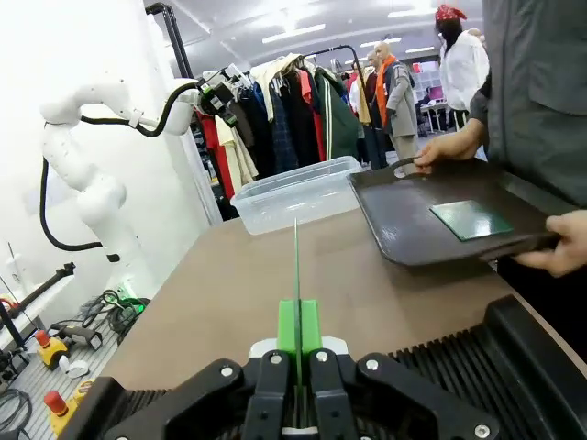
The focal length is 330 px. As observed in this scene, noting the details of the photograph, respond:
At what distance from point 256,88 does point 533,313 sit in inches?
77.44

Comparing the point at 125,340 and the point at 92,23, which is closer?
the point at 125,340

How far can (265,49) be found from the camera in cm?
551.6

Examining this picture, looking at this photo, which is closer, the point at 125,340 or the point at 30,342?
the point at 125,340

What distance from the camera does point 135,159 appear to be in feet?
6.188

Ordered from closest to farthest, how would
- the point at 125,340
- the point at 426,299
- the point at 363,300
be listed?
the point at 426,299 < the point at 363,300 < the point at 125,340

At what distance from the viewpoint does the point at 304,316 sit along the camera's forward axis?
15.0 centimetres

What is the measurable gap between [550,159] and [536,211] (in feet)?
0.257

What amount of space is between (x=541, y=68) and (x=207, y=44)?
488.7 cm

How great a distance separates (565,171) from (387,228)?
0.907ft

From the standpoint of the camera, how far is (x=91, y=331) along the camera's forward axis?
753 mm

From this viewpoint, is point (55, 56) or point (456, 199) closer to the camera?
point (456, 199)

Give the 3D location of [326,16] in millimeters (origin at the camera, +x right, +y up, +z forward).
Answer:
(528, 3351, 4499)

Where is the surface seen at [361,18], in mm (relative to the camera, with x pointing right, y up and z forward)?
(1198, 3680, 4930)

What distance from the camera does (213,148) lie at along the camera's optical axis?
2.126 meters

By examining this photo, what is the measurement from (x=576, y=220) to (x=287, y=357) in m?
0.327

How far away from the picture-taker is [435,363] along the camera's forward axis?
0.881ft

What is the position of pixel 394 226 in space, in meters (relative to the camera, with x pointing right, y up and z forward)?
(0.149, 0.001, 0.474)

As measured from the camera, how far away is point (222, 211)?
2.537 m

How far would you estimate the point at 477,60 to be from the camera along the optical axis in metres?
1.735

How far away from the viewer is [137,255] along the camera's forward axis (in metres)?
0.928

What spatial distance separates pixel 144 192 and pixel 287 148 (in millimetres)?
945

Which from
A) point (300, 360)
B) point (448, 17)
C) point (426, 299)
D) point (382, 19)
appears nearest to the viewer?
point (300, 360)
